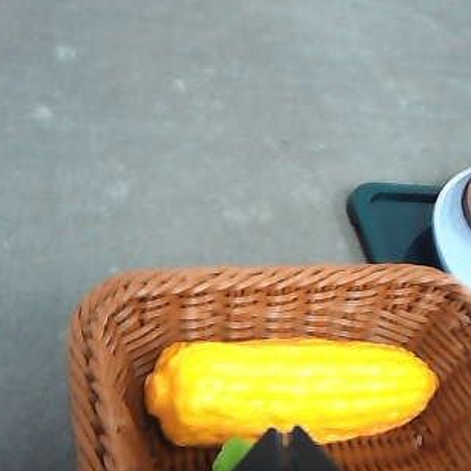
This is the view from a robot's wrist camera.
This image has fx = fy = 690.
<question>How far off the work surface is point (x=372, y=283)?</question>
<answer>Roughly 6.2cm</answer>
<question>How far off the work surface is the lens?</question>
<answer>Roughly 29.4cm</answer>
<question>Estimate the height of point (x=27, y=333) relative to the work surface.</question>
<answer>Roughly 0.0cm</answer>
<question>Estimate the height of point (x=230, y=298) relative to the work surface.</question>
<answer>Roughly 5.7cm</answer>
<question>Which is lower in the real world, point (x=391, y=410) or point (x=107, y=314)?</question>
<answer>Point (x=391, y=410)</answer>
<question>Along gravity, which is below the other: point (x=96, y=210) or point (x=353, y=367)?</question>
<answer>Point (x=96, y=210)</answer>
